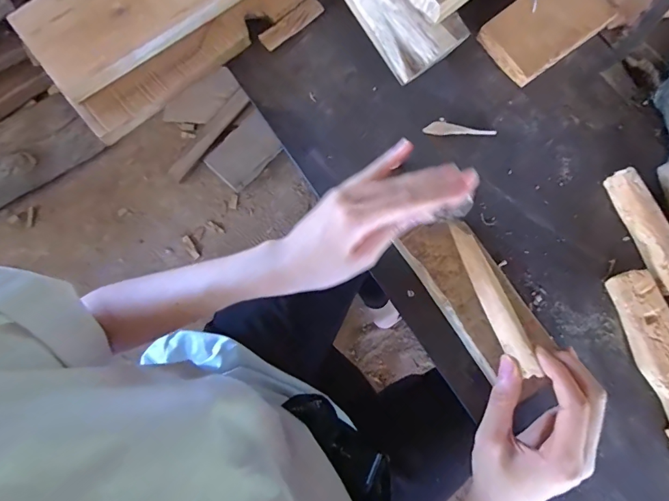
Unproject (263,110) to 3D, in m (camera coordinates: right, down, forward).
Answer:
(-0.066, -0.133, 0.398)

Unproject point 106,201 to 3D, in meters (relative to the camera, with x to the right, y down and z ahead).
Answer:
(-0.620, -0.134, 1.182)

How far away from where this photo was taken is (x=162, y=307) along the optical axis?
0.376 m

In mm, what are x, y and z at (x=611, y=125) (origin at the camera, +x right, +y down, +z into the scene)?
(263, -119, 378)

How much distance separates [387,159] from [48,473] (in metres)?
0.276

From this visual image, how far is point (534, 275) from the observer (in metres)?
0.360

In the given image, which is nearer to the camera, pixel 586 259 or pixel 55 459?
pixel 55 459

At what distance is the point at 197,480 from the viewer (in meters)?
0.257

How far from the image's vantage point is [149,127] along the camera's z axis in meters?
1.157

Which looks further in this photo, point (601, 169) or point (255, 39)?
point (255, 39)

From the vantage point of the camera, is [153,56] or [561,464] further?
[153,56]

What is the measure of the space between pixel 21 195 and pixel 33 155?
0.383ft

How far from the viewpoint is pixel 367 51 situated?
406mm

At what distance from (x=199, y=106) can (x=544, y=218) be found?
1063mm

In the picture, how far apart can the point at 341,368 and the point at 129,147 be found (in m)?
0.882

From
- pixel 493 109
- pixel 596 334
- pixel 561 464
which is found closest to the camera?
pixel 561 464

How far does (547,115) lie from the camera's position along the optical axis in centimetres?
38.3

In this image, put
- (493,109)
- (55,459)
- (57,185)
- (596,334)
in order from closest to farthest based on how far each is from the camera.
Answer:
(55,459) < (596,334) < (493,109) < (57,185)

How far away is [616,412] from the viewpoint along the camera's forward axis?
33.6 centimetres

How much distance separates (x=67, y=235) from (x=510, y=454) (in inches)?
49.17

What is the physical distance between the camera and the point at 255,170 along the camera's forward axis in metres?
1.155

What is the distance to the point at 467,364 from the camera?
0.348 metres

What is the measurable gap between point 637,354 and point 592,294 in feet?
0.192
